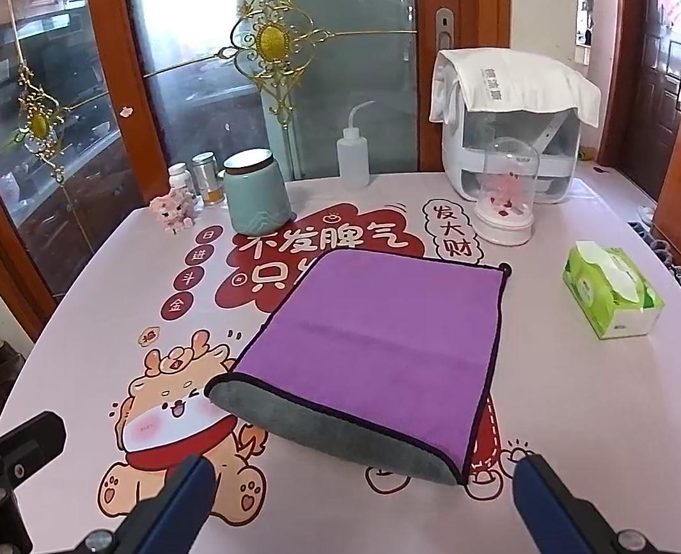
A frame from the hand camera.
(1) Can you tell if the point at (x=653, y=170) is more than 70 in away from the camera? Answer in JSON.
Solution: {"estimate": true}
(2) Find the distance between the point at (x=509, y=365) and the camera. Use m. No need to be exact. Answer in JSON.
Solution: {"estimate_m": 0.43}
